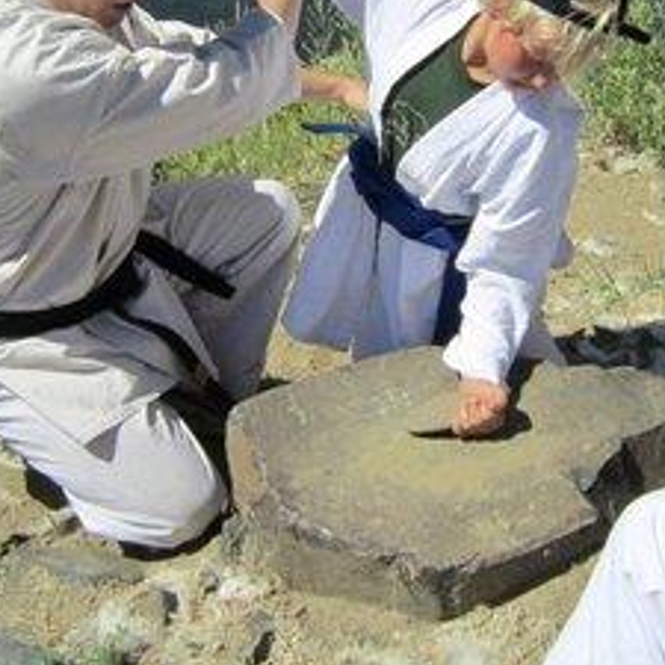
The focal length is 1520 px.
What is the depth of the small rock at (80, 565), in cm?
310.2
